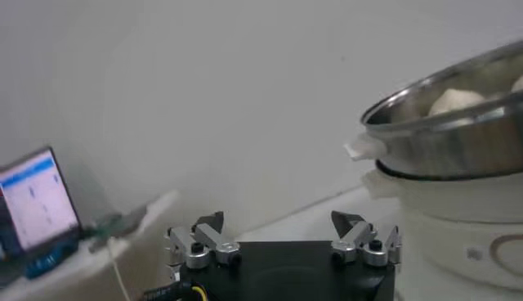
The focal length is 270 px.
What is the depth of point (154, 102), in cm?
72.9
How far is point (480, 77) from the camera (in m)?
0.430
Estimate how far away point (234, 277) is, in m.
0.141
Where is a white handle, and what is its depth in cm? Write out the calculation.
Position in the image: (368, 147)
Opposite edges: (351, 157), (379, 140)
Size in pixels = √((379 - 351)² + (157 - 140)²) = 33 px
True size ≈ 4.1 cm
Depth = focal length × true size / size in pixels = 270 × 4.1 / 33 = 33.5 cm
